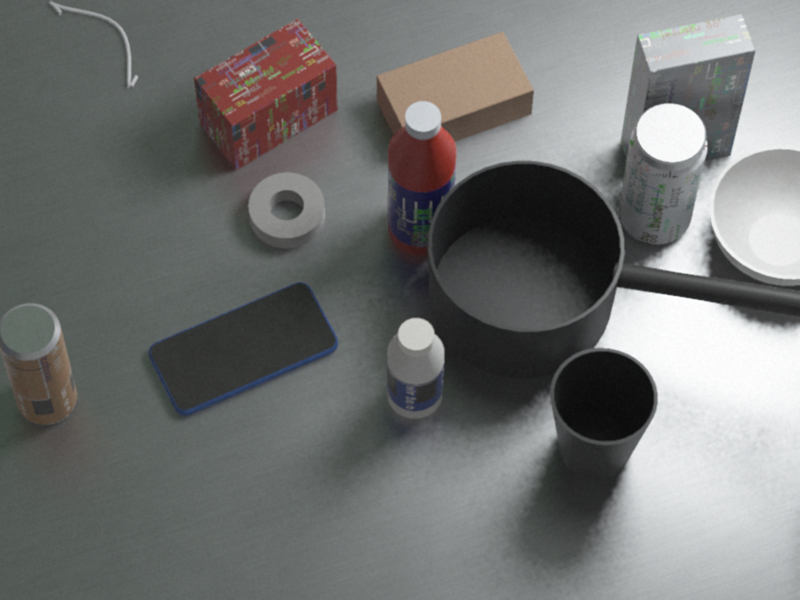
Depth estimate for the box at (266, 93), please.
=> 7.4 feet.
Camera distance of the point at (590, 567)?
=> 7.0 feet.
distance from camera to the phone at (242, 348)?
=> 7.2 feet.
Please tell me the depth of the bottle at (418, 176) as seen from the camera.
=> 7.0 feet.
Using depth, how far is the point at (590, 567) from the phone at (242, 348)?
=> 1.2 feet.
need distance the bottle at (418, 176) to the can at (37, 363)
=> 1.2 feet.
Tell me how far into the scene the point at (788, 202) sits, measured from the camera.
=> 7.5 feet.
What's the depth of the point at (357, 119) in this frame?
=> 7.6 feet.
